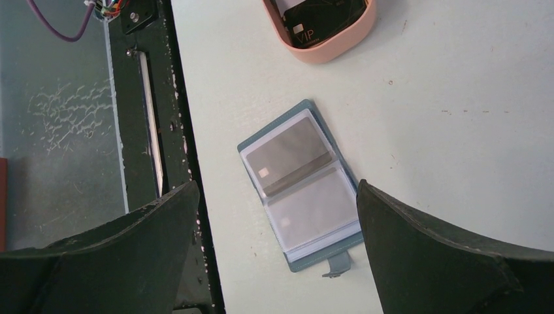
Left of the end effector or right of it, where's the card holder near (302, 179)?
Right.

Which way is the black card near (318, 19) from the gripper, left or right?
Right.

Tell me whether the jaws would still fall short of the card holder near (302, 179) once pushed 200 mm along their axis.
Nope.

